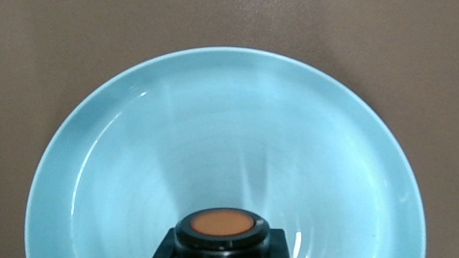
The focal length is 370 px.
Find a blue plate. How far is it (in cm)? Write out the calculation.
Location: (197, 129)
Endpoints: (39, 163), (415, 180)
Apparent size = √((415 - 39)² + (180 - 163)²) = 376 px
Real size ≈ 16.9 cm
Distance = focal length · real size / apparent size = 370 · 16.9 / 376 = 16.6 cm
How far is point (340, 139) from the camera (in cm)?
17.6
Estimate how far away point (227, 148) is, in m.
0.181
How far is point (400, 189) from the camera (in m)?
0.173
